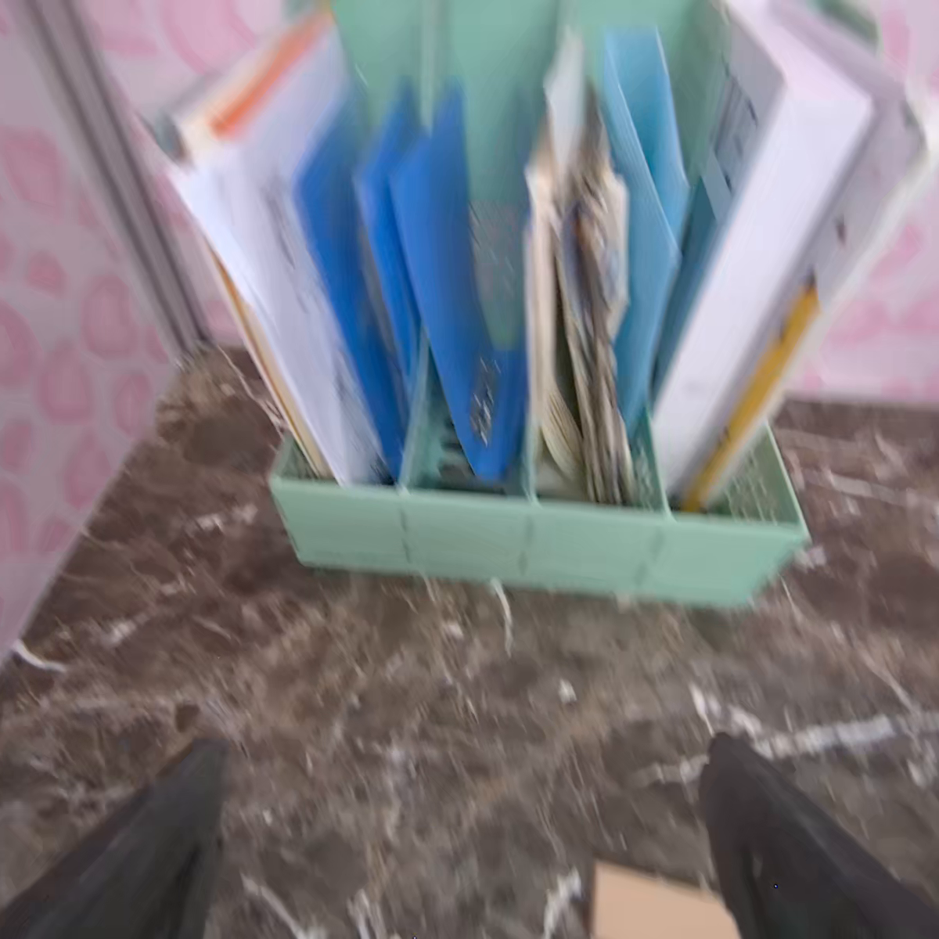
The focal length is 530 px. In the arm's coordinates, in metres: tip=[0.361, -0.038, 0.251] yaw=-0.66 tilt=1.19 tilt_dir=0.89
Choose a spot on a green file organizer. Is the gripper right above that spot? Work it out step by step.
Green file organizer: pixel (541, 554)
Spot straight below the gripper: (433, 896)
Gap right in the picture ≈ 0.064 m
Gap up in the picture ≈ 0.166 m
Picture right, in the arm's axes = (cos(yaw), sin(yaw)) = (cos(-0.66), sin(-0.66)) = (0.790, -0.613)
Picture up, in the arm's axes = (-sin(yaw), cos(yaw)) = (0.613, 0.790)
Move = gap right × picture right + gap up × picture up = 0.064 × (0.790, -0.613) + 0.166 × (0.613, 0.790) = (0.152, 0.092) m
Target = tip + move = (0.361, -0.038) + (0.152, 0.092) = (0.513, 0.054) m
Distance to move = √(0.152² + 0.092²) = 0.178 m
Lined up (within 0.02 m)? 0.178 ≥ 0.02, so no
